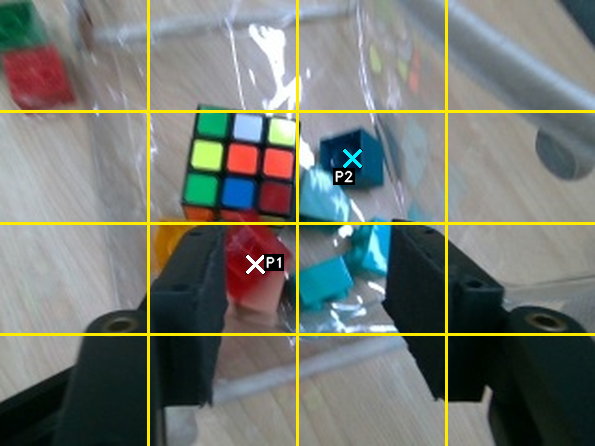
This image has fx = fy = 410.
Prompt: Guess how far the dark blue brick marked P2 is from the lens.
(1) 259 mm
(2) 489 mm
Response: (1)

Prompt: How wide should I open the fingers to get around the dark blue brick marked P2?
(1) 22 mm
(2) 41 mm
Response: (2)

